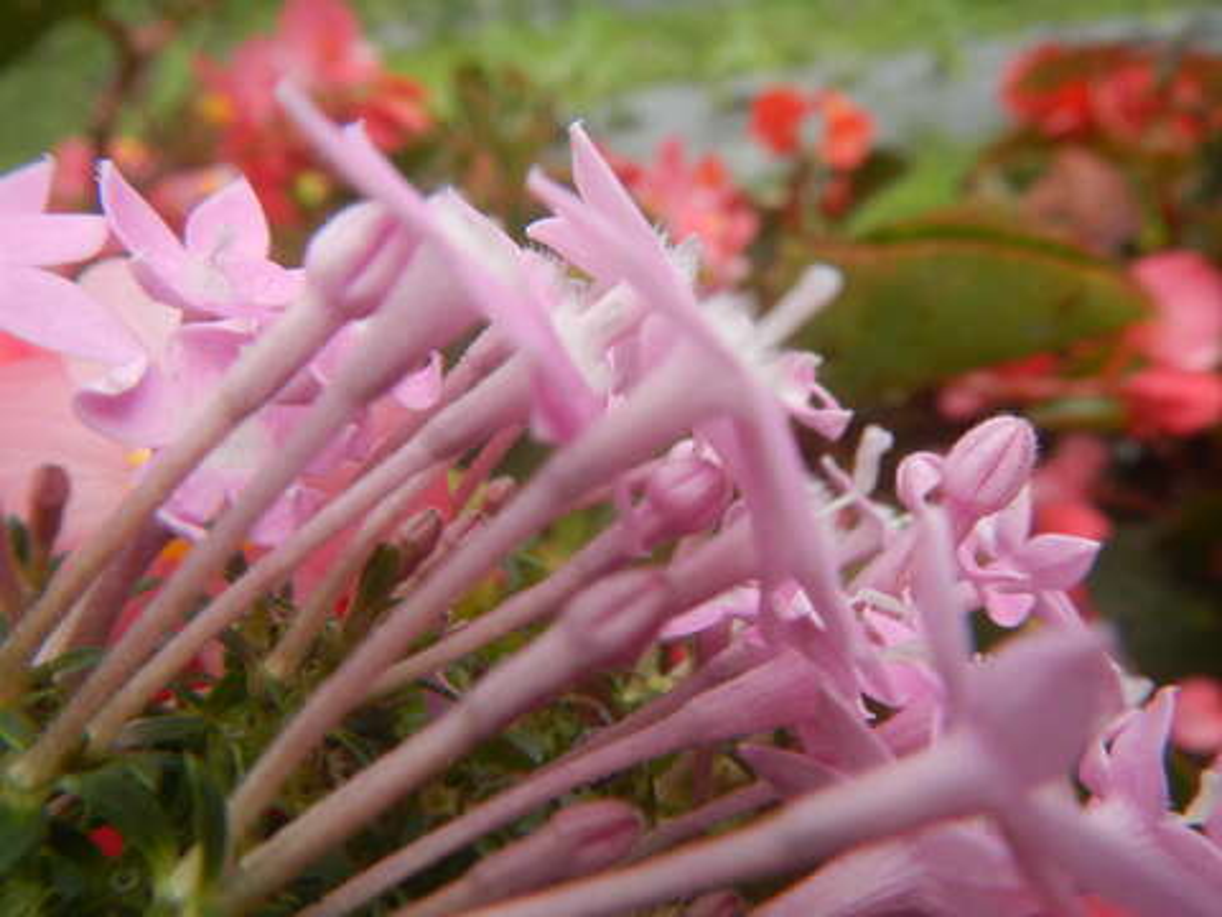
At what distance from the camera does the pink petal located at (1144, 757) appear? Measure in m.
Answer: 0.089
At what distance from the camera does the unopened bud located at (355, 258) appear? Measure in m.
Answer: 0.081
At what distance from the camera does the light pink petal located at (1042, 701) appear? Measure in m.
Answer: 0.067
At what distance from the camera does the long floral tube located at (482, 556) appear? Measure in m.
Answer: 0.080
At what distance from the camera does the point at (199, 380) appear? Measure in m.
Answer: 0.089
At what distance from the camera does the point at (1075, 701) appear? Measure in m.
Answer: 0.067
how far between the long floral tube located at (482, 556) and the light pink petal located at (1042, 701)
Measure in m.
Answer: 0.023
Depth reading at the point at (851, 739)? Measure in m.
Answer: 0.080
